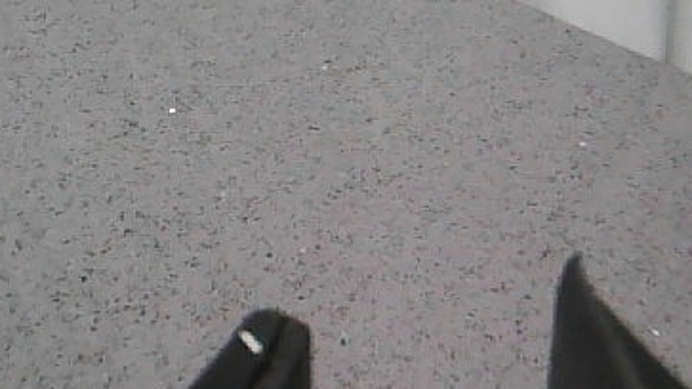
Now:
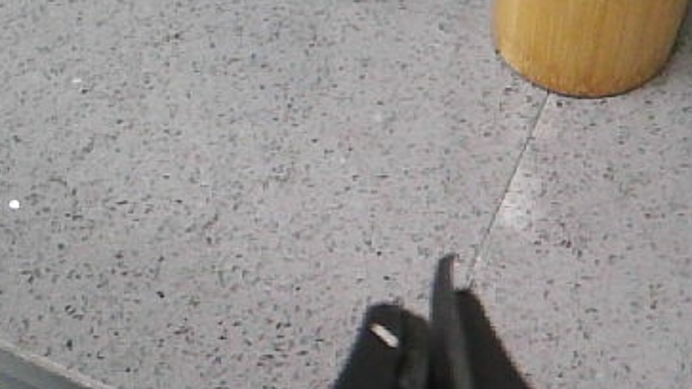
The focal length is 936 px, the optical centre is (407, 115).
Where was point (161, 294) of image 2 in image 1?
out of view
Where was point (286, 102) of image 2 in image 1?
out of view
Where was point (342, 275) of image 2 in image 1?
out of view
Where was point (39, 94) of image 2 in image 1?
out of view
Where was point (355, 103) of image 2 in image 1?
out of view
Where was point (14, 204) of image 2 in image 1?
out of view
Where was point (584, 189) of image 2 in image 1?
out of view
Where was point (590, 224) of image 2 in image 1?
out of view
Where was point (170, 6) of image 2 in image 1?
out of view
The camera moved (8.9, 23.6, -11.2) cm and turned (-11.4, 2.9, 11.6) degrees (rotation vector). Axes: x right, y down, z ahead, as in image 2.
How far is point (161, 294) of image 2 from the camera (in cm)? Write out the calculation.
Match in image 1: out of view, so can't triangulate
Estimated depth ≈ 34.8 cm
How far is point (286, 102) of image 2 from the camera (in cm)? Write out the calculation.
Match in image 1: out of view, so can't triangulate
Estimated depth ≈ 40.1 cm
